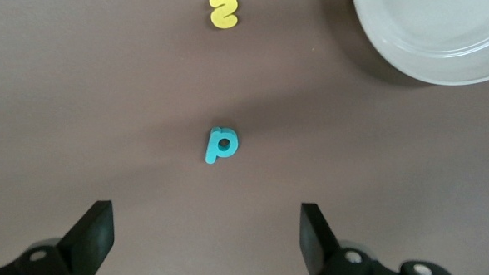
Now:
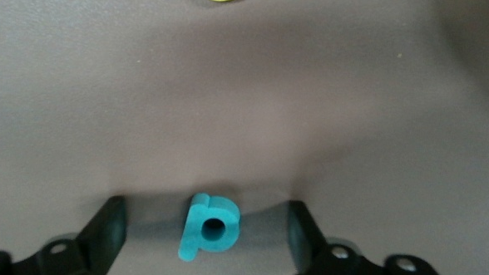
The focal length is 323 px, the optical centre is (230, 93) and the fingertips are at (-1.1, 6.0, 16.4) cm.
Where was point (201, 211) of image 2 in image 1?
[217, 135]
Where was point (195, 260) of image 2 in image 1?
[215, 162]
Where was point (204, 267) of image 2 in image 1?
[219, 168]
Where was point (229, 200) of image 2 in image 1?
[231, 129]
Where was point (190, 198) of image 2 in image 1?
[209, 130]
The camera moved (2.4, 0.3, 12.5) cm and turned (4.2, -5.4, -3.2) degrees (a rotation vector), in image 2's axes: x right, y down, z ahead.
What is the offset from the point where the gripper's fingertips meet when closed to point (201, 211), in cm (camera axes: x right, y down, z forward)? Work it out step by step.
In image 1: (217, 135)
Lens distortion: small
Without the rotation = (217, 135) rotated by (-4.2, 5.4, 3.2) degrees = (244, 159)
Disparity in y = 159 - 211 = -52 px
Pixels from centre = 159 - 93 = 66 px
Depth = (focal length * move down - pixels from centre * move ahead) / disparity = (323 * 0.3 - 66 * 12.5) / (-52) = (96.9 - 825) / (-52) = -728.1 / (-52) = 14.0 cm
Right of the camera = (x - centre x) * depth / focal length = (201 - 230) * 14.0 / 323 = -1.3 cm
Down from the camera = (y - centre y) * depth / focal length = (211 - 93) * 14.0 / 323 = 5.1 cm
From the fingertips = (right, down, depth) - fingertips = (-1.3, 5.1, 14.0) - (-1.1, 6.0, 16.4) = (-0.2, -0.9, -2.4) cm
Between the fingers? maybe
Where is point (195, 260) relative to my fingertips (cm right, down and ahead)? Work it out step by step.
In image 1: (215, 162)
Lens distortion: small
Without the rotation = (215, 162) rotated by (-4.2, 5.4, 3.2) degrees = (241, 187)
Disparity in y = 187 - 260 = -73 px
Pixels from centre = 187 - 93 = 94 px
Depth = (focal length * move down - pixels from centre * move ahead) / disparity = (323 * 0.3 - 94 * 12.5) / (-73) = (96.9 - 1175) / (-73) = -1078.1 / (-73) = 14.8 cm
Right of the camera = (x - centre x) * depth / focal length = (195 - 230) * 14.8 / 323 = -1.6 cm
Down from the camera = (y - centre y) * depth / focal length = (260 - 93) * 14.8 / 323 = 7.7 cm
From the fingertips = (right, down, depth) - fingertips = (-1.6, 7.7, 14.8) - (-1.1, 6.0, 16.4) = (-0.5, 1.7, -1.6) cm
Between the fingers? maybe
